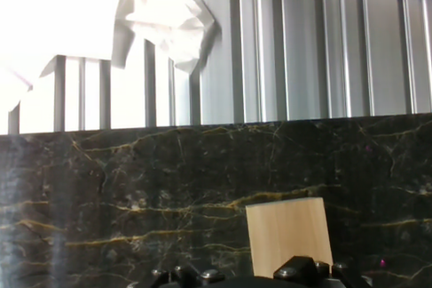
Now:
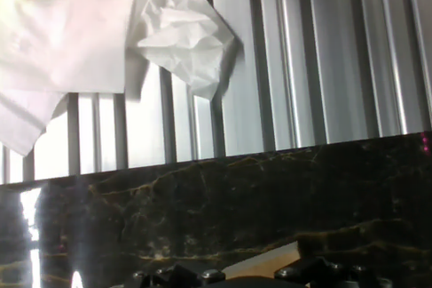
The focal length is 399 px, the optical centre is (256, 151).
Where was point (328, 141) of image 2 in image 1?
[288, 118]
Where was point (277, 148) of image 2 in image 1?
[245, 120]
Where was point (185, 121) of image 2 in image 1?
[166, 91]
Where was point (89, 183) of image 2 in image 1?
[73, 140]
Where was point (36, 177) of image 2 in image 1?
[21, 131]
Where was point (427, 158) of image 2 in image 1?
[364, 138]
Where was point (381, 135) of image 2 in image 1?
[331, 116]
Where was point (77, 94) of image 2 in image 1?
[65, 57]
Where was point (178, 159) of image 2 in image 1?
[158, 124]
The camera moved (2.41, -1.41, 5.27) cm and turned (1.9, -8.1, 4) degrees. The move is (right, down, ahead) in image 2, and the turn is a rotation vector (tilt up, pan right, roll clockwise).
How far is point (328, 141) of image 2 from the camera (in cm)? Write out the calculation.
In image 1: (288, 118)
Lens distortion: small
Without the rotation = (288, 118) rotated by (-1.9, 8.1, -4) degrees = (344, 127)
Disparity in x = 344 − 328 = 16 px
Pixels from centre = 344 − 256 = 88 px
Depth = (focal length × move right − pixels from centre × move ahead) / disparity = (399 × 2.41 − 88 × 5.27) / 16 = (961.59 − 463.76) / 16 = 497.83 / 16 = 31.1 cm
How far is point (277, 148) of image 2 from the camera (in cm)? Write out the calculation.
In image 1: (245, 120)
Lens distortion: small
Without the rotation = (245, 120) rotated by (-1.9, 8.1, -4) degrees = (300, 132)
Disparity in x = 300 − 277 = 23 px
Pixels from centre = 300 − 256 = 44 px
Depth = (focal length × move right − pixels from centre × move ahead) / disparity = (399 × 2.41 − 44 × 5.27) / 23 = (961.59 − 231.88) / 23 = 729.71 / 23 = 31.7 cm
